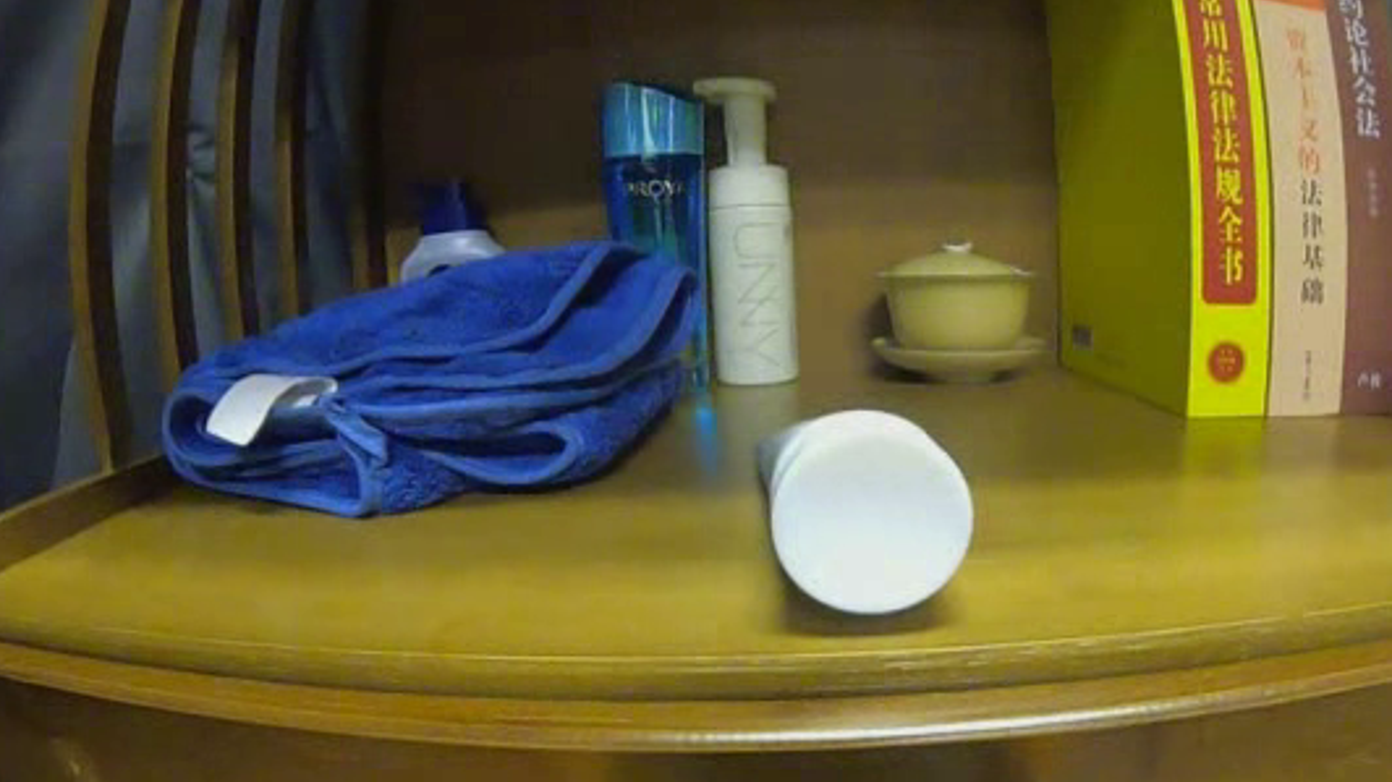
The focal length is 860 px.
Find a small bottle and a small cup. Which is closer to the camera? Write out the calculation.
Small bottle: at (749, 189), depth: about 41.5 cm
Small cup: at (864, 485), depth: about 15.2 cm
Comparison: 15.2 < 41.5
Answer: small cup
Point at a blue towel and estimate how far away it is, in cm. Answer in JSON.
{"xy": [503, 367], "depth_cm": 24.8}
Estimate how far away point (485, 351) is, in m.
0.252
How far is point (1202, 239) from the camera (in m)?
0.307
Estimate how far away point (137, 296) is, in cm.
25.1
